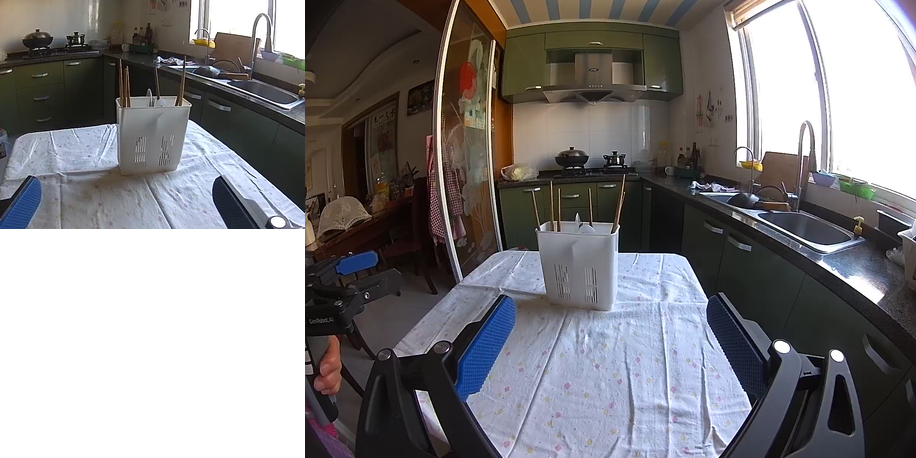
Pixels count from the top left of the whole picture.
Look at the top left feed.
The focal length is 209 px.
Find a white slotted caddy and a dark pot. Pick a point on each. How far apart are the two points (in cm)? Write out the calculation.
White slotted caddy: at (153, 134), depth ≈ 40.4 cm
Dark pot: at (37, 39), depth ≈ 176.3 cm
Difference across the image ≈ 120.3 cm
Depth difference = 176.3 - 40.4 = 135.9 cm
Total distance = √(difference across the image² + depth difference²) = √(120.3² + 135.9²) = 181.5 cm
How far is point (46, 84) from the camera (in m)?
1.82
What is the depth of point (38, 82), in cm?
177.8
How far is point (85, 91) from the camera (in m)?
2.05
